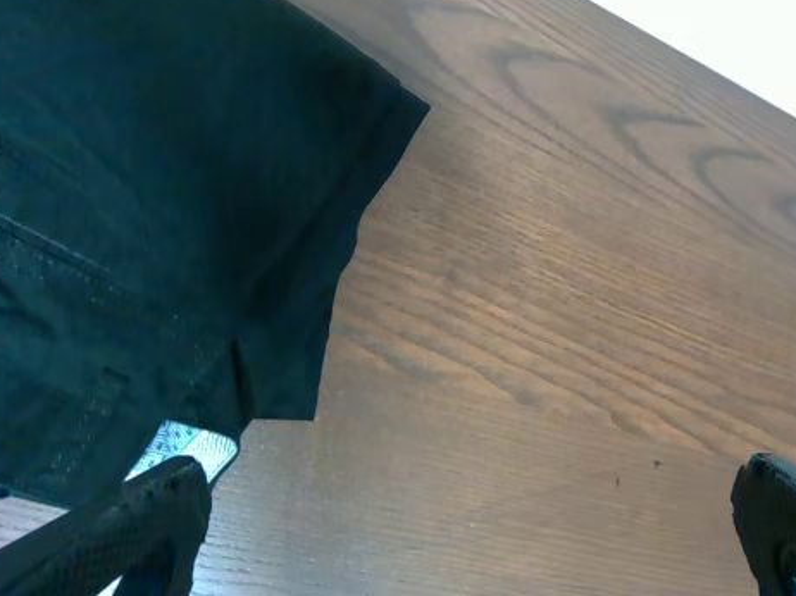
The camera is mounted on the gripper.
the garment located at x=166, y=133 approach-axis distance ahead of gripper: 19 centimetres.
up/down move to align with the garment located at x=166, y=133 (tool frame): Up: 2 centimetres.
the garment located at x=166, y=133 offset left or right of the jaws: Left: 14 centimetres.
